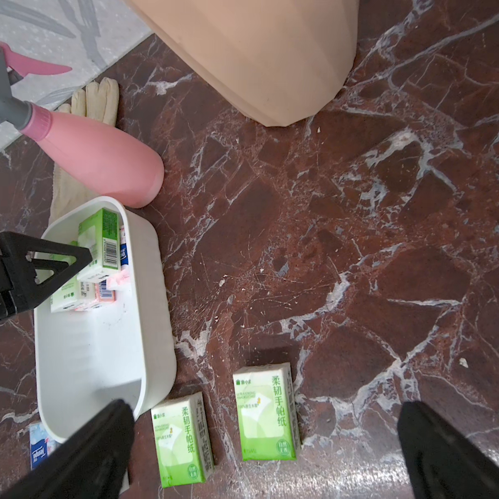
the pink spray bottle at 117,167 left-right relation to gripper	Left.
the barcode at 109,245 depth along approach from the fingertips	0.24 meters.
the pink spray bottle height off gripper centerline, wrist view	0.02 meters up.
gap fingertips the green packet at 264,389	0.19 meters.
the barcode at 109,245 lateral side relative to the gripper	Left.
